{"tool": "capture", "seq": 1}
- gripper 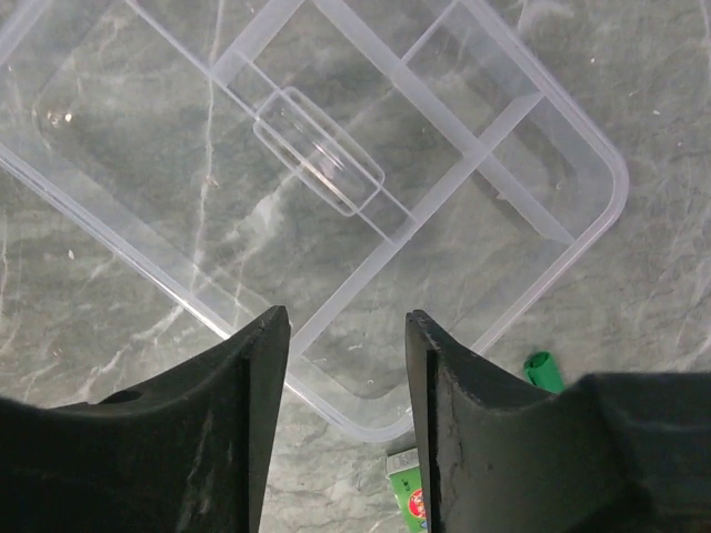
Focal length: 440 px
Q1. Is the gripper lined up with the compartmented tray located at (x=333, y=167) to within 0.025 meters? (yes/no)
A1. yes

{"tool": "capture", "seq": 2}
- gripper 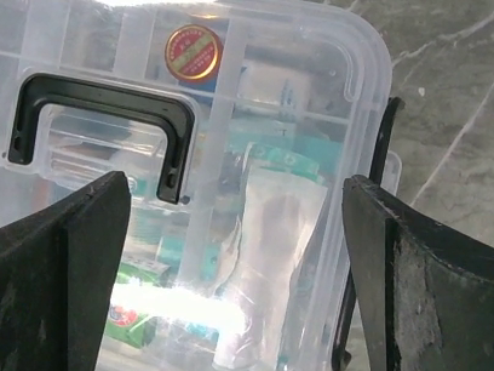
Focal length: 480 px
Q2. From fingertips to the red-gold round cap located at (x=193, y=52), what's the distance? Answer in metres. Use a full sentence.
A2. Distance from the claw tips to the red-gold round cap located at (x=193, y=52) is estimated at 0.062 meters.

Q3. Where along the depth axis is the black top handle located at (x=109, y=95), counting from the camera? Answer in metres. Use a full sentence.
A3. The black top handle located at (x=109, y=95) appears at a camera distance of 0.192 meters.

